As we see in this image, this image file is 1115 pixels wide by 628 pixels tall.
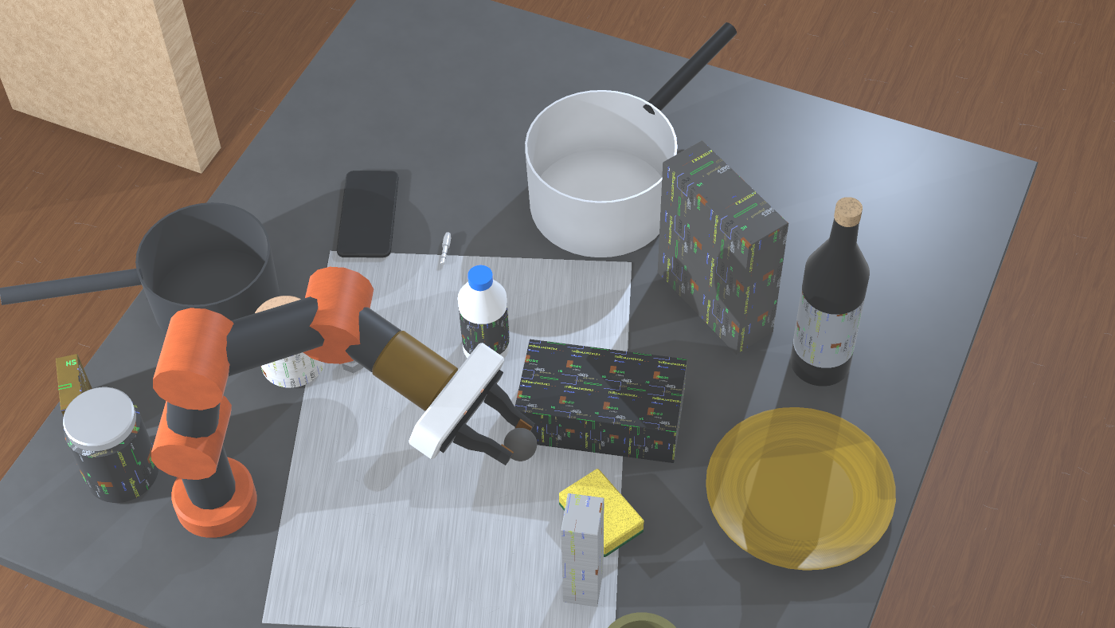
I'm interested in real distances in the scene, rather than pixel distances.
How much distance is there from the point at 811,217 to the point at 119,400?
0.939 meters

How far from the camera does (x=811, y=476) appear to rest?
79.82 inches

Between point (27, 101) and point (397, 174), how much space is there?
4.018 ft

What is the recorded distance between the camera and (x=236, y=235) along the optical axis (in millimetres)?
2225

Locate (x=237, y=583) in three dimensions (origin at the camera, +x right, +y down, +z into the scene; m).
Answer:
(-0.372, 0.314, 1.959)

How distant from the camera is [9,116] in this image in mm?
3266

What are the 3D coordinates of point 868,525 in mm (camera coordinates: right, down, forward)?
(365, 248, 1974)

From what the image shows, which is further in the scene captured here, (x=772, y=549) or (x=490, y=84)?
(x=490, y=84)

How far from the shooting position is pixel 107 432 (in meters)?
1.933

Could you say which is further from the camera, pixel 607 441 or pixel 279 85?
pixel 279 85

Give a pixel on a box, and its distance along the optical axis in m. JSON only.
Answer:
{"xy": [720, 246], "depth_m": 2.029}

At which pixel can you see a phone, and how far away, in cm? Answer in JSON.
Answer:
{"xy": [368, 213], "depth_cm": 228.0}

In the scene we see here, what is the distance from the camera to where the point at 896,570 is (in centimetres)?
264.3

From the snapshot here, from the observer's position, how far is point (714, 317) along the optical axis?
7.023ft

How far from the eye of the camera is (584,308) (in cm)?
218.9

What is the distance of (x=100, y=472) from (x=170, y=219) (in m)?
0.376

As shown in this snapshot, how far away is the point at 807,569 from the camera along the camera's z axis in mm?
1934

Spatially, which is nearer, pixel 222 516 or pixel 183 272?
pixel 222 516

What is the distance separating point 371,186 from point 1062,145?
1.492 meters
